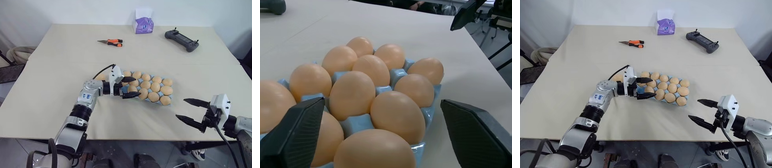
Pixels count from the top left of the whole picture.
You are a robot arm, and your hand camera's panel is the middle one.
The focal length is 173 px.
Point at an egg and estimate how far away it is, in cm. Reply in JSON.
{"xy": [375, 164], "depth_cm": 9.6}
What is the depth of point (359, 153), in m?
0.100
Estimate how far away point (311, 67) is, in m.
0.171
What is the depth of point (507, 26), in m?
0.230
